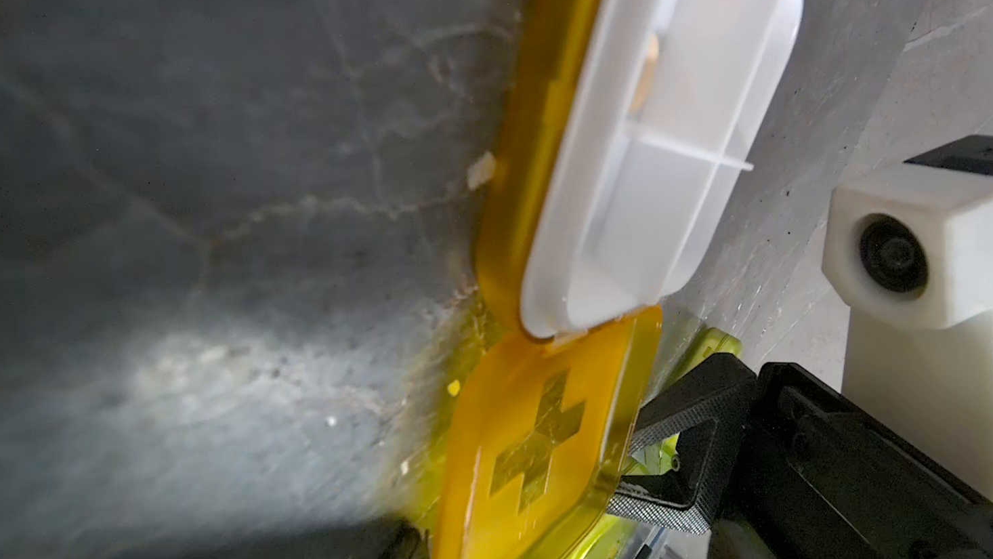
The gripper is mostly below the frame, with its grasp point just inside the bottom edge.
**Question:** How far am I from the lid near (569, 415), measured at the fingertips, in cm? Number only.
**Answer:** 2.7

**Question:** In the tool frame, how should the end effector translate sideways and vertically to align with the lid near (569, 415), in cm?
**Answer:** 0.1 to the right; 2.2 up

